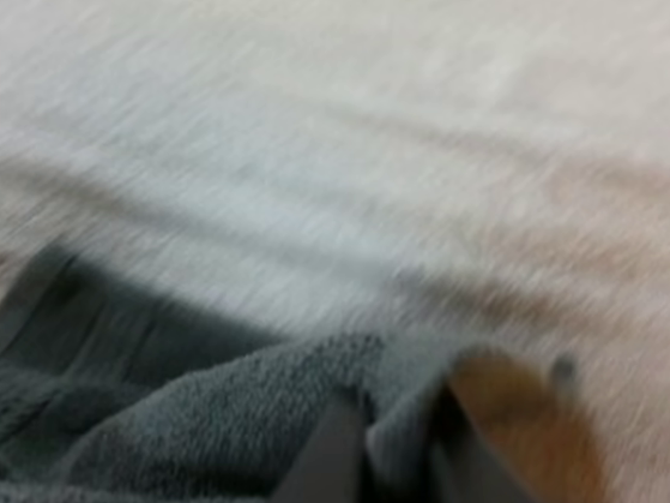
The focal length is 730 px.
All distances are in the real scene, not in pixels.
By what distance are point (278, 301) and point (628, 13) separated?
0.743 ft

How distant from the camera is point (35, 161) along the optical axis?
391mm

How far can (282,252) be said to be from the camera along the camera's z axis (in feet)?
1.216

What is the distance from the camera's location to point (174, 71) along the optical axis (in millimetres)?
391

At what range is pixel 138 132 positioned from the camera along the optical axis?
38.9 centimetres

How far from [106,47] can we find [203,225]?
11.0cm

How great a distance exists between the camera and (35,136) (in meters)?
0.393

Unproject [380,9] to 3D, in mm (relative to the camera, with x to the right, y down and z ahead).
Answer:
(24, -125, 382)

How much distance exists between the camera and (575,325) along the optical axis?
1.148ft

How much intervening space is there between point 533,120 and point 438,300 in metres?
0.103

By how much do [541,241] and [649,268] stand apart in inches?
2.08

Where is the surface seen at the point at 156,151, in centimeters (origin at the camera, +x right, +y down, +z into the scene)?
(-9.3, -5.2, 38.6)

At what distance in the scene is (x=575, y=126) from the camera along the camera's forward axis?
14.39 inches

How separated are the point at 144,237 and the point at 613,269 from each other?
235 millimetres

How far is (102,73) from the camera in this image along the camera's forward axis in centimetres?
39.4

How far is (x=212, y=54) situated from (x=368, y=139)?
0.094m

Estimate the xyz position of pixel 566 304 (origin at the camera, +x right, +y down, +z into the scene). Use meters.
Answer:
(0.112, 0.026, 0.353)

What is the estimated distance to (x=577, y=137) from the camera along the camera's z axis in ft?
1.197
